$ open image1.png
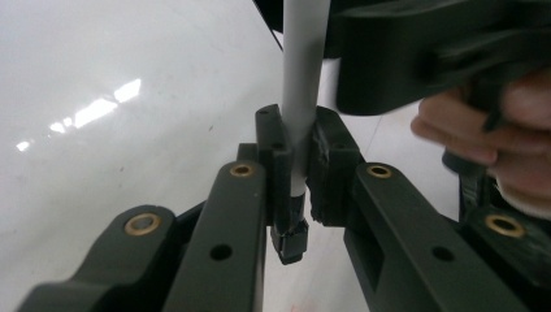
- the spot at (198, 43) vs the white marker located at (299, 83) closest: the white marker located at (299, 83)
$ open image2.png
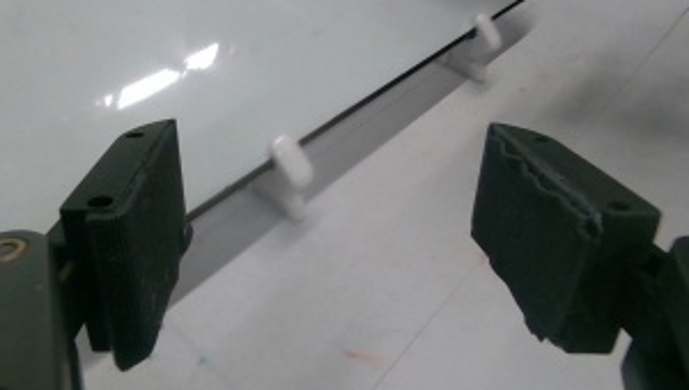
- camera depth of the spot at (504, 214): 0.103 meters
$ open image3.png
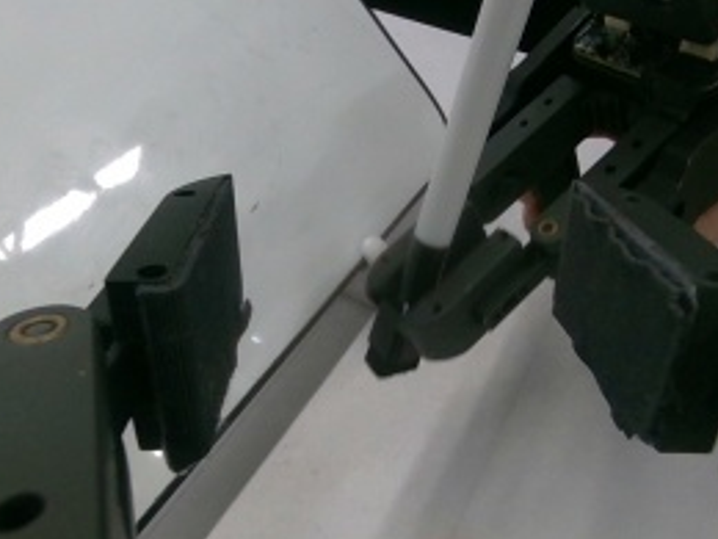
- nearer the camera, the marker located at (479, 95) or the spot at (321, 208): the marker located at (479, 95)
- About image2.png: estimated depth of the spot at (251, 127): 0.197 meters
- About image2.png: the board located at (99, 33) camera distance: 0.166 meters
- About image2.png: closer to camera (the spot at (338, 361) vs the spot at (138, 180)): the spot at (138, 180)
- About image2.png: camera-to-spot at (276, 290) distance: 0.196 meters
